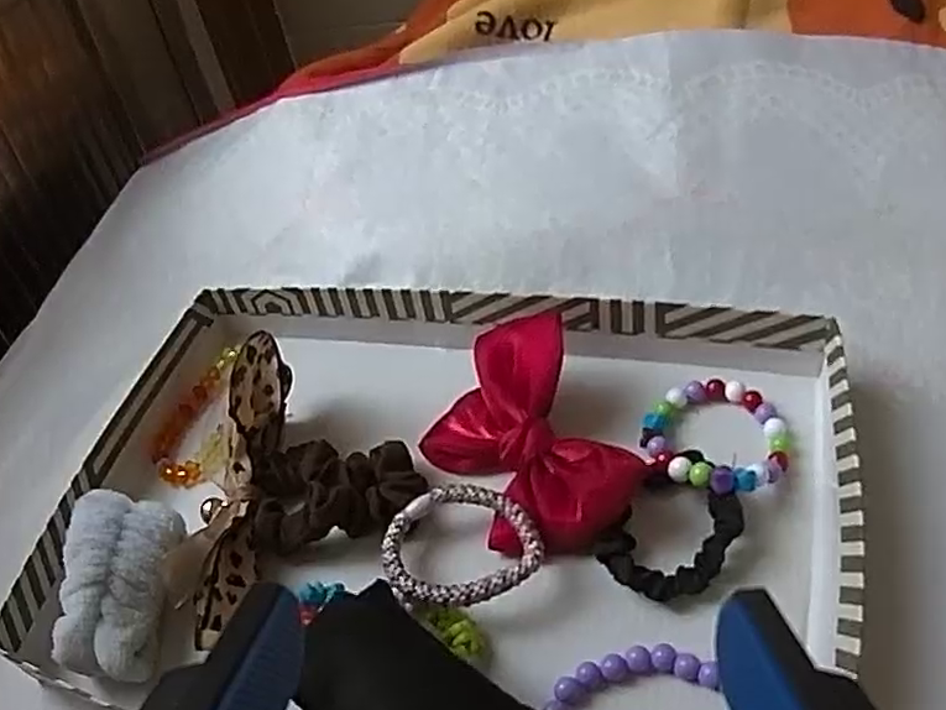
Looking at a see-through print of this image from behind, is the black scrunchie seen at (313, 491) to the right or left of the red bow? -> Right
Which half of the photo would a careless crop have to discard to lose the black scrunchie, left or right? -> Left
